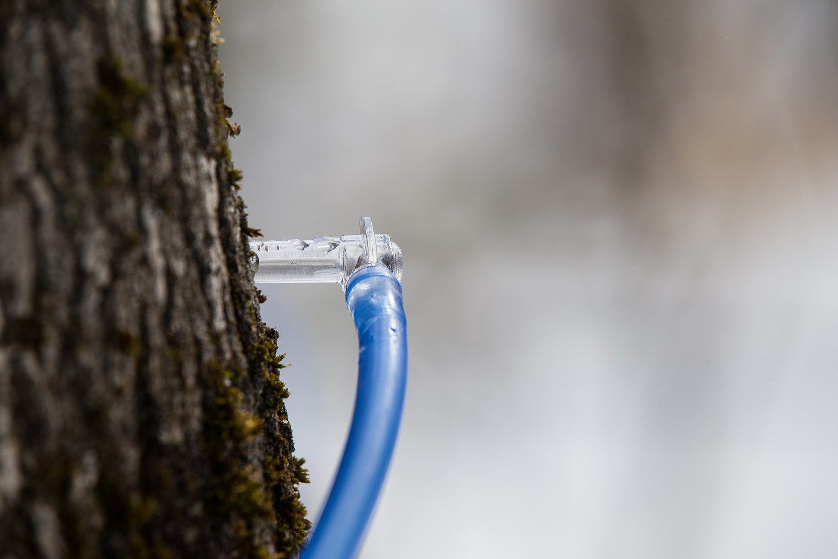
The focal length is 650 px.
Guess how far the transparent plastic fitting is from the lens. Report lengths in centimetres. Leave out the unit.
16
